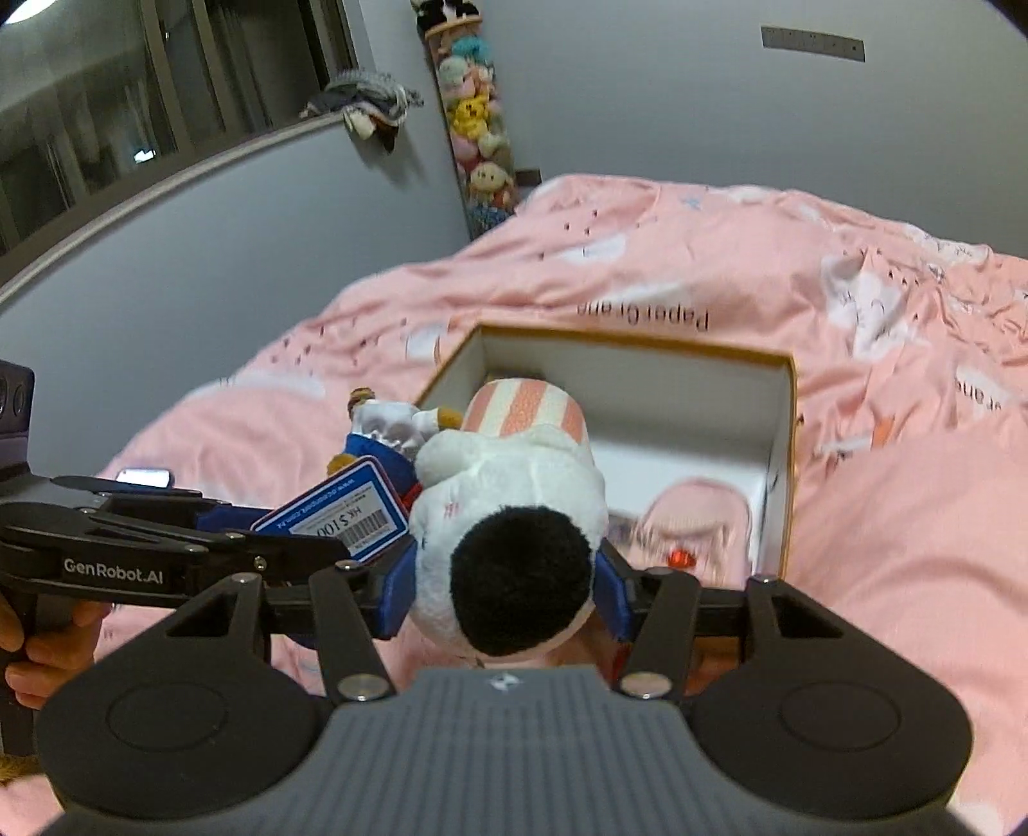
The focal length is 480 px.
object width the black ear at (x=522, y=567) (mm) = 39
distant one of the box at (x=673, y=410), the black ear at (x=522, y=567) = box
